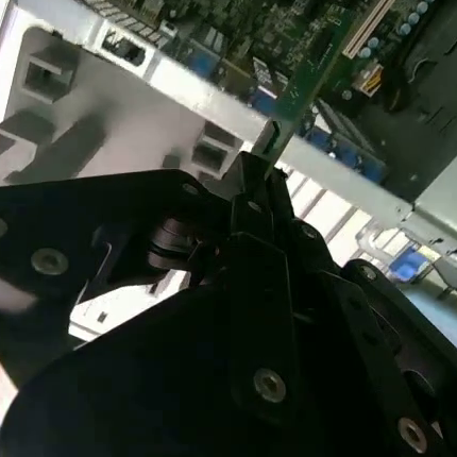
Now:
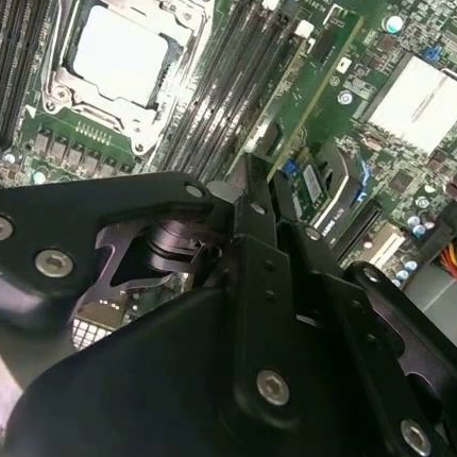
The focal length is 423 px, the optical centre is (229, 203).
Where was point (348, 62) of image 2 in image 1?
out of view
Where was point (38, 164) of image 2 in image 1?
out of view
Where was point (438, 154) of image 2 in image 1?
out of view
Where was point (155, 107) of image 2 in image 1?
out of view
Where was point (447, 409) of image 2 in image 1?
on the gripper
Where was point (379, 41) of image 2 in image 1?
out of view
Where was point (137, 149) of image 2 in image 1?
out of view
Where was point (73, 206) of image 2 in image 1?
on the gripper
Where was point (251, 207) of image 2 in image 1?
moved
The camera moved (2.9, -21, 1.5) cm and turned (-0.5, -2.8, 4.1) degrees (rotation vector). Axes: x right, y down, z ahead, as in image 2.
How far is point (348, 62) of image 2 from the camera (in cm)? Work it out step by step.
In image 1: out of view, so can't triangulate
Depth ≈ 22.9 cm
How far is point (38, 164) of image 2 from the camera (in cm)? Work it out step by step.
In image 1: out of view, so can't triangulate
Depth ≈ 26.5 cm
